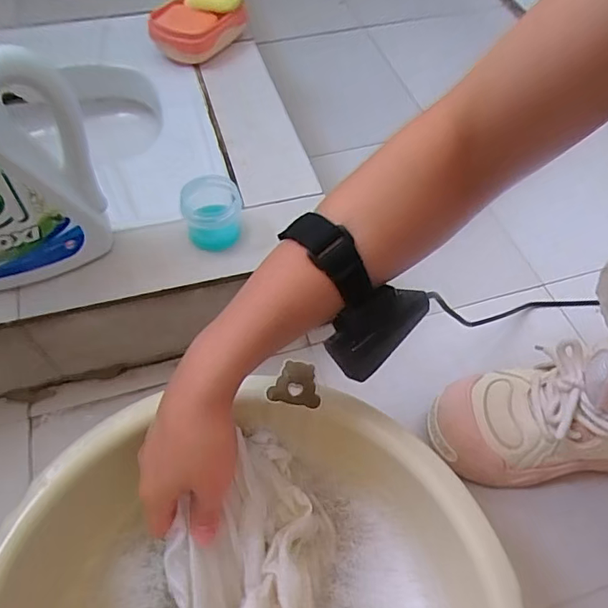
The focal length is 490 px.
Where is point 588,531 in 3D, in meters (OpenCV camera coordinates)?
(0.262, 0.210, 0.454)

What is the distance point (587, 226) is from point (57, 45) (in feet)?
2.446

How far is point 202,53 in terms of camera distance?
2.065ft

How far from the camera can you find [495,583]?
1.013 ft

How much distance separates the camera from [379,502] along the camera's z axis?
0.406m

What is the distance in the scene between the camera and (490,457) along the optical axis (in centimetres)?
44.3

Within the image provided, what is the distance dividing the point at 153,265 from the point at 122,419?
157 millimetres

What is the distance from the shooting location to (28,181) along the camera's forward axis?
0.364m

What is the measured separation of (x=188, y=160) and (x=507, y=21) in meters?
0.871

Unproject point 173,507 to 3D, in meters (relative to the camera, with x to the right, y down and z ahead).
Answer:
(-0.084, 0.131, 0.312)

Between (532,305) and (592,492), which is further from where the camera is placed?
(532,305)

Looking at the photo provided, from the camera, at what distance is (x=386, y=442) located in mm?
364

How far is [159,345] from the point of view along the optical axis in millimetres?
518

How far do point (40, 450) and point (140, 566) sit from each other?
0.181m

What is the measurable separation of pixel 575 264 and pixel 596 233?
0.143 ft

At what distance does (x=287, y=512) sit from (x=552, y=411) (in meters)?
0.240

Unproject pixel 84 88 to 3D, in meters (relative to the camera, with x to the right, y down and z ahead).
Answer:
(-0.295, -0.289, 0.662)

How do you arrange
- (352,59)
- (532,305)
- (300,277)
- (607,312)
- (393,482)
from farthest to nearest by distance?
1. (352,59)
2. (532,305)
3. (607,312)
4. (393,482)
5. (300,277)

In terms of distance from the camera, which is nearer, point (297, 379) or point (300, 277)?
point (300, 277)

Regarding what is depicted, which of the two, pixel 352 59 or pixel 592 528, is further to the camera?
pixel 352 59

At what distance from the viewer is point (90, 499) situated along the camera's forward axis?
397mm

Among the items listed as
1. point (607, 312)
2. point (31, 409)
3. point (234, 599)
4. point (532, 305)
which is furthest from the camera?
point (532, 305)

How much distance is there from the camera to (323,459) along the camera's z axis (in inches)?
16.55
